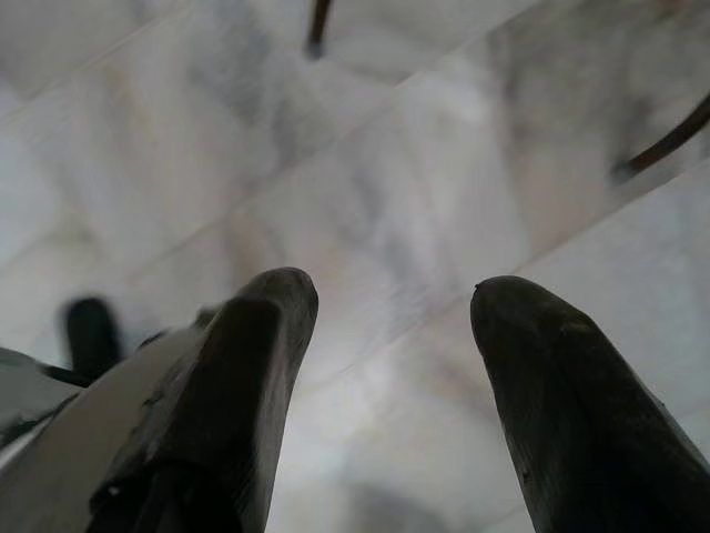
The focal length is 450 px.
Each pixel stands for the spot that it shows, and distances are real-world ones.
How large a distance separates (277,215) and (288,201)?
24 mm

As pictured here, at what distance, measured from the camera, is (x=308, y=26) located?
554 millimetres

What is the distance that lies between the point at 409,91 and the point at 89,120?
1.377 ft

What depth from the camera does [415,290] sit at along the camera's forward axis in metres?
0.59

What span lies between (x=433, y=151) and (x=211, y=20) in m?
0.33

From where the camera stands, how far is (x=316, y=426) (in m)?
0.62

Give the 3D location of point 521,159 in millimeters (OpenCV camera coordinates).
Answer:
(218, -139, 576)

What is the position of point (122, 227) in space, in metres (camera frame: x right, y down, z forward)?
(-0.305, -0.052, 0.582)

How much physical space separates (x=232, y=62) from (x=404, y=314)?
0.40 meters

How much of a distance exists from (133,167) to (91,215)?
0.09 m

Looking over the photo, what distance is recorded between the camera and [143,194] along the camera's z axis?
578 mm

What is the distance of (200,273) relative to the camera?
1.929 ft

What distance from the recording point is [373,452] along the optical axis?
617 mm

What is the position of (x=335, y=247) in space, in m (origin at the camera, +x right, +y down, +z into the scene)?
(-0.025, -0.025, 0.592)

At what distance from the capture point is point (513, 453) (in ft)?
0.27

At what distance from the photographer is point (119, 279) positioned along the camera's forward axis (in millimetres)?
588

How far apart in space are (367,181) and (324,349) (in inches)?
9.14

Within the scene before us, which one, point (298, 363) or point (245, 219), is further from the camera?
point (245, 219)

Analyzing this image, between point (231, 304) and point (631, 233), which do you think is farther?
point (631, 233)

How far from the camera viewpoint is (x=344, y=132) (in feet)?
1.88

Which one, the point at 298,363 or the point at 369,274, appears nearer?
the point at 298,363
